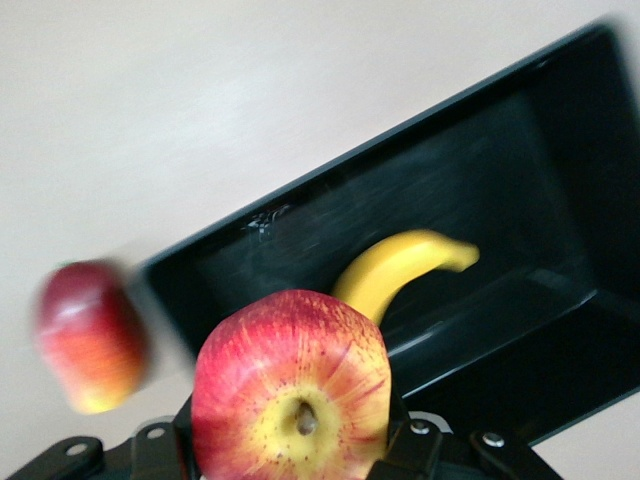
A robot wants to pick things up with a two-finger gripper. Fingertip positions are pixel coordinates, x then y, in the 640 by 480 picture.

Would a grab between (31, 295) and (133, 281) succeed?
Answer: Yes

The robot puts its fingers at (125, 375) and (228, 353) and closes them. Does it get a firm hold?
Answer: No

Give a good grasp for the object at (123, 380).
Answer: [[27, 307], [138, 282]]

